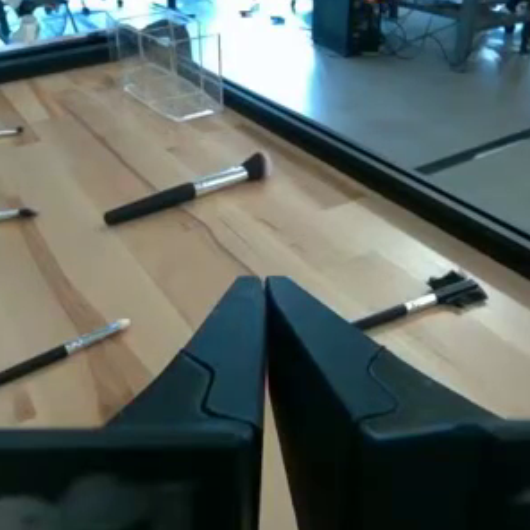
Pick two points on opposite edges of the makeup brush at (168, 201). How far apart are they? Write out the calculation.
True span ≈ 13.4 cm
Edges: (108, 225), (270, 162)
Span in the image = √((270 - 108)² + (225 - 162)²) = 174 px
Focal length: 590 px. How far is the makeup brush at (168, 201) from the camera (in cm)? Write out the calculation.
Depth = focal length · true span / span in the image = 590 · 13.4 / 174 = 45.4 cm
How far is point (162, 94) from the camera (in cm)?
60.8
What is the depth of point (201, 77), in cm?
59.0
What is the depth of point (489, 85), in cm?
294.2
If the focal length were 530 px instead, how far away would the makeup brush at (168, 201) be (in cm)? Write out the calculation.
Depth = focal length · true span / span in the image = 530 · 13.4 / 174 = 40.8 cm
